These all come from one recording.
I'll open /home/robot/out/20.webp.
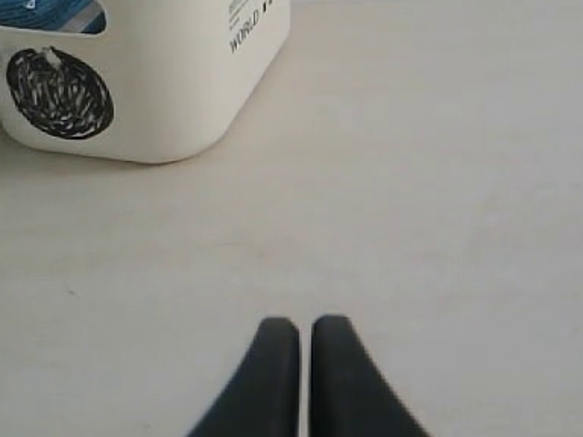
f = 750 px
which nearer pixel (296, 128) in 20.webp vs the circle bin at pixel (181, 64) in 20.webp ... the circle bin at pixel (181, 64) in 20.webp
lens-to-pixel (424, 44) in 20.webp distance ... 23.2 inches
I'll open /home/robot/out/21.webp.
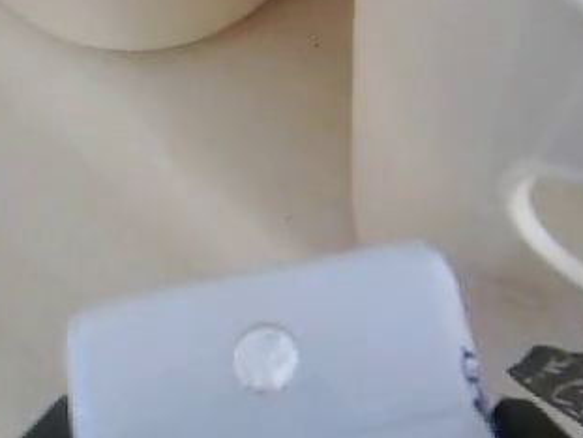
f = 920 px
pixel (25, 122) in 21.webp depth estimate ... 9.2 inches
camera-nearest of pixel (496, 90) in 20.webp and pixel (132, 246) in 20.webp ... pixel (132, 246) in 20.webp
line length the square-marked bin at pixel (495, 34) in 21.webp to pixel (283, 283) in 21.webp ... 1.4 inches
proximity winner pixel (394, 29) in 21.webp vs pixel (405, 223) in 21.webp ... pixel (394, 29) in 21.webp
